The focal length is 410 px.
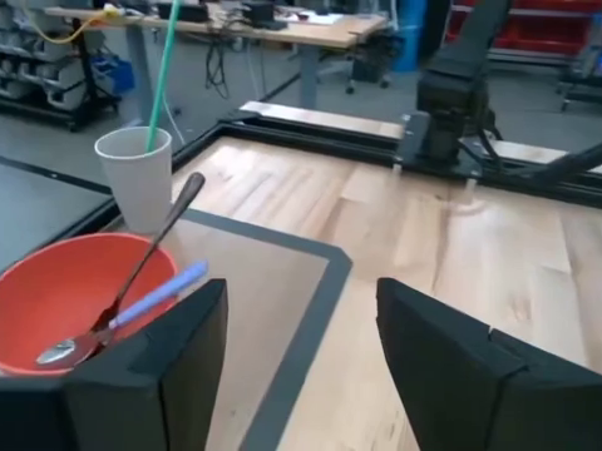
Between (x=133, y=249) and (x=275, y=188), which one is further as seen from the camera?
(x=275, y=188)

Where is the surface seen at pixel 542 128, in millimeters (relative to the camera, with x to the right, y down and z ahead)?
(1690, -683, 2990)

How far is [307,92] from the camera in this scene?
2.19 metres

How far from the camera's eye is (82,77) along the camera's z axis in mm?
2706

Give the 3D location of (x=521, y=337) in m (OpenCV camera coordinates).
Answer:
(0.200, 0.103, 0.386)

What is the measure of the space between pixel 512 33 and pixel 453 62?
154.07 inches

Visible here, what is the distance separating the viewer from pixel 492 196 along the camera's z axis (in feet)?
1.93

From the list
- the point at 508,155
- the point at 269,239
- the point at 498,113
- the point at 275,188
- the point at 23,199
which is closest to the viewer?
the point at 269,239

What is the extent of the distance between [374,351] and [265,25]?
72.82 inches

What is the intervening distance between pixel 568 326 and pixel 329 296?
0.23m

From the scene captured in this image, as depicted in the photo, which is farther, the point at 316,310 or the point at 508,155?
the point at 508,155

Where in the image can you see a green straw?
(163, 67)

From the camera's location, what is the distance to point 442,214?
1.784ft

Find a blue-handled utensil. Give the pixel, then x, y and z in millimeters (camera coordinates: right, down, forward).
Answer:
(161, 292), at (-107, 51, 301)

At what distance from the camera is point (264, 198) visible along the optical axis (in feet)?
1.83

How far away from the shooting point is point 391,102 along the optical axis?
10.757 feet

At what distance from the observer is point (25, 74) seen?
8.609ft

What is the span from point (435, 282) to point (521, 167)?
27.9 centimetres

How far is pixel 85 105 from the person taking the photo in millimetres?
2806
